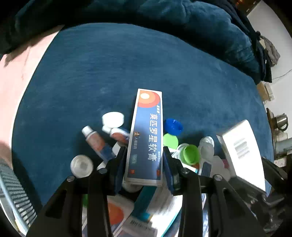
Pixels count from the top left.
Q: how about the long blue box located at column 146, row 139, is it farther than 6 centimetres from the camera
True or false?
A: True.
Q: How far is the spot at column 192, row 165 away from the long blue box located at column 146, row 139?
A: 8.0 centimetres
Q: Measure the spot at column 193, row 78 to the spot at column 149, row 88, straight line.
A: Estimated: 12.3 centimetres.
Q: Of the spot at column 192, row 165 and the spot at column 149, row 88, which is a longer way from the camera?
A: The spot at column 149, row 88.
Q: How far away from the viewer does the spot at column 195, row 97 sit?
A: About 21.6 centimetres from the camera.
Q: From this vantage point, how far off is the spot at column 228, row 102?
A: About 25.1 centimetres from the camera.
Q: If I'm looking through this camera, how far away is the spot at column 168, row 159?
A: Depth: 9.8 centimetres.
